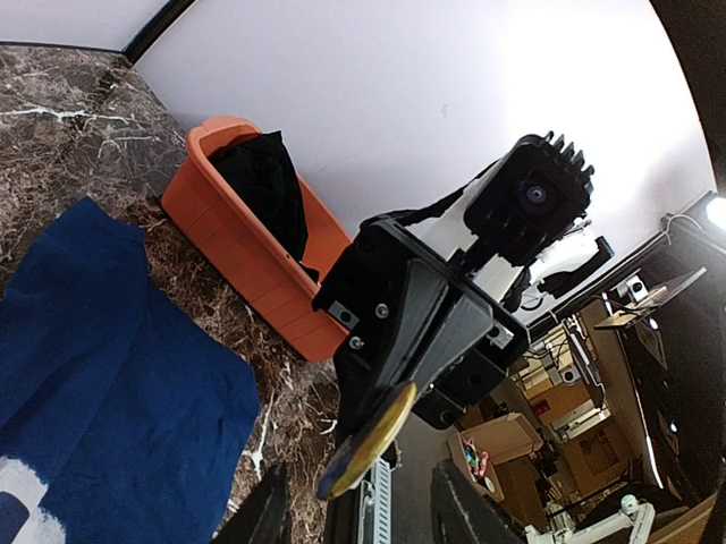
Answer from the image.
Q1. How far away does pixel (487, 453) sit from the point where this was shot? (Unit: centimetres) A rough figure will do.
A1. 87

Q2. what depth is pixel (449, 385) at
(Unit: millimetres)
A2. 186

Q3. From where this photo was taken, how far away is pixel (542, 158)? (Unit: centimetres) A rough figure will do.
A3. 12

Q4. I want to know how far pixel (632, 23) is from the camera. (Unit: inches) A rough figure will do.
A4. 21

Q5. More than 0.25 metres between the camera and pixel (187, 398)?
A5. Yes.

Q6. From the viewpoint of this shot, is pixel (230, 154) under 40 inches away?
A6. Yes.

